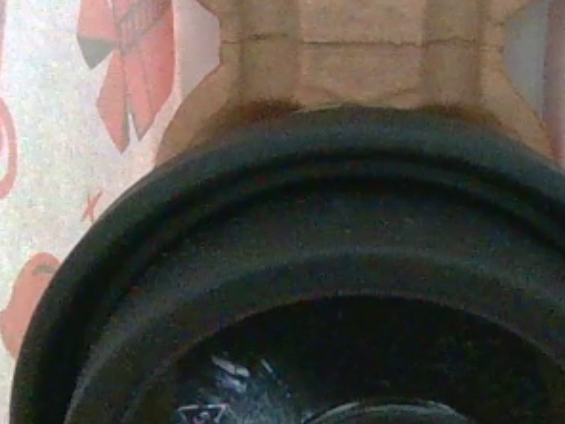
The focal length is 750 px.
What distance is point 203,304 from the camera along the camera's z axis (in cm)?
7.1

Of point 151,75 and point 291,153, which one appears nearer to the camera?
point 291,153

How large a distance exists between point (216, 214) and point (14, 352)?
6.4cm

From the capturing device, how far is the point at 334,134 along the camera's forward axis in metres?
0.080

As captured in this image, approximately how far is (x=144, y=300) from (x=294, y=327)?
1.5cm

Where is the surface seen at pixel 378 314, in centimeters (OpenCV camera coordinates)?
(1.0, 1.0, 7.5)

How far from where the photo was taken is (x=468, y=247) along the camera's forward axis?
0.072m

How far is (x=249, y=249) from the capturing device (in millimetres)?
74

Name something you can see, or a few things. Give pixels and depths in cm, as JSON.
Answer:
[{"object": "takeout coffee", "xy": [348, 400], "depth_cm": 7.9}, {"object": "round black lid", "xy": [319, 247], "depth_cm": 7.1}]

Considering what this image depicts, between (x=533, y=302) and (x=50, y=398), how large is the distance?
0.057 metres

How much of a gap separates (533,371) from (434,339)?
0.036ft

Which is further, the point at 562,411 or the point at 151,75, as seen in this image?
the point at 151,75

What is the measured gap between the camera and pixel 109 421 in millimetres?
74

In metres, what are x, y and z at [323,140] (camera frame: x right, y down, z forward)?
(0.005, -0.008, 0.080)

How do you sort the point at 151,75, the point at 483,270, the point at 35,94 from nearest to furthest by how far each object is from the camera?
the point at 483,270
the point at 35,94
the point at 151,75

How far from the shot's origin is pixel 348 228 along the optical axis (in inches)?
2.89

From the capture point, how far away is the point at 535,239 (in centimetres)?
8.1

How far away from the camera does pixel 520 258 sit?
0.243ft
